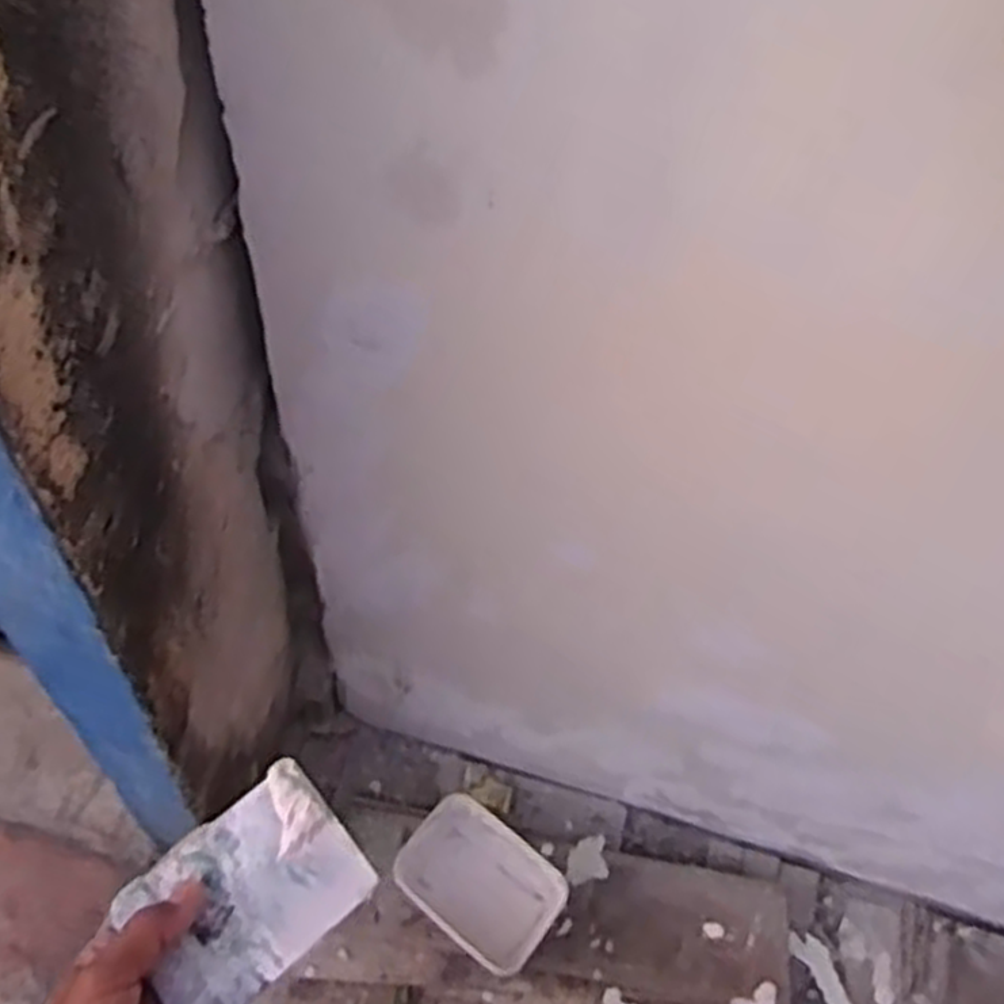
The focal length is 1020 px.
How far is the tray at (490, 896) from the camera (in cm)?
131.0
